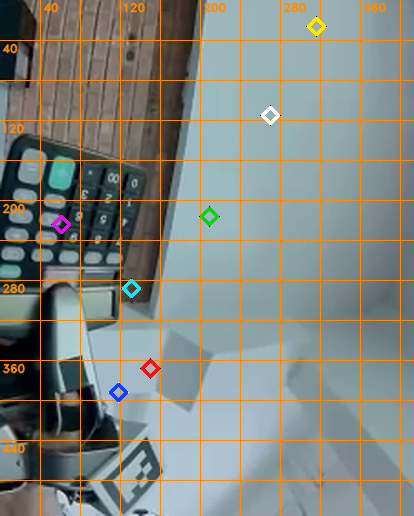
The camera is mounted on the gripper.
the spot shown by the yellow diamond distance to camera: 851 millimeters.
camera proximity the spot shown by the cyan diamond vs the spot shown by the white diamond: The spot shown by the white diamond.
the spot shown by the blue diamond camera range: 1267 millimeters.
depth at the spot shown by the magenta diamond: 176 millimeters.
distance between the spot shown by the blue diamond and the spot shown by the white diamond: 1364 millimeters.
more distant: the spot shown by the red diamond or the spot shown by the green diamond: The spot shown by the red diamond.
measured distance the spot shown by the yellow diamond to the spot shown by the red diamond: 1591 millimeters.
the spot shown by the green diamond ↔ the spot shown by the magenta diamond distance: 895 millimeters.
